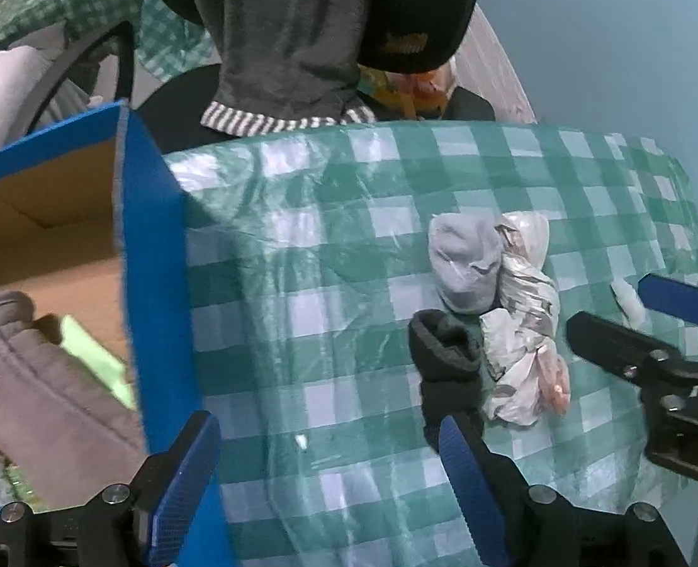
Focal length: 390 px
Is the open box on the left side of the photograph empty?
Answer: No, the box contains several items.
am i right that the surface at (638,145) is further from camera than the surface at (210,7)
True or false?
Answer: false
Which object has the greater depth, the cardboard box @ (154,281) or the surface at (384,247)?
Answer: the surface at (384,247)
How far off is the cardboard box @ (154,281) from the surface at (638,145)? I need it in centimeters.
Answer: 49.0 cm
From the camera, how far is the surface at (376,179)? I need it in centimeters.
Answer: 28.1 cm
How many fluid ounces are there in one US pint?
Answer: 16 fluid ounces
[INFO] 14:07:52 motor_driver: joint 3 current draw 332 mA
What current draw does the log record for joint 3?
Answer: 332 mA
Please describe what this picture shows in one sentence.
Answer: A gripper is positioned over a table covered with a green and white checked cloth, on which lie a grey fabric item, a black fabric item and a crumpled plastic bag, with an open blue-edged box to the left.
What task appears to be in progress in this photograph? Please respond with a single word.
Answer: Tidying
